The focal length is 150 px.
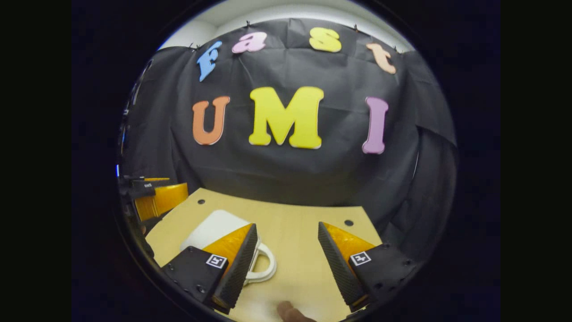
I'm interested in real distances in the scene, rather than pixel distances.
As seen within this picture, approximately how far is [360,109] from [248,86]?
1.981ft

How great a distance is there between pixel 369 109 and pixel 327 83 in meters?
0.259

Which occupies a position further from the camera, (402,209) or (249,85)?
(402,209)

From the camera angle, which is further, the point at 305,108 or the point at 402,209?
the point at 402,209

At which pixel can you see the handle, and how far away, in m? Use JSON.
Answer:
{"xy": [263, 264], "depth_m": 0.363}

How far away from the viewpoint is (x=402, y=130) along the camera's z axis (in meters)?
0.599

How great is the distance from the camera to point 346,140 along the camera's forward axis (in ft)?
2.071

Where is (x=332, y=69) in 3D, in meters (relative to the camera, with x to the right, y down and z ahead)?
(0.234, -0.557, 0.543)

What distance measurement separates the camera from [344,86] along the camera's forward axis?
56.2cm

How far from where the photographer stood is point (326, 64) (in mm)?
538

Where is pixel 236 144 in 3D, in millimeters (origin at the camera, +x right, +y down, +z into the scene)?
(-284, -126, 739)

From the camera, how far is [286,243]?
49.2 cm

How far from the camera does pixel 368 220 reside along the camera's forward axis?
65.1cm

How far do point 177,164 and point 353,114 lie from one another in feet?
4.269

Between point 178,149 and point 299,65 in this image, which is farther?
point 178,149

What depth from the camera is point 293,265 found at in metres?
0.374

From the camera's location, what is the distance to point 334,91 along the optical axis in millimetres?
578

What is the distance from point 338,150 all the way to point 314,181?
21.9 centimetres
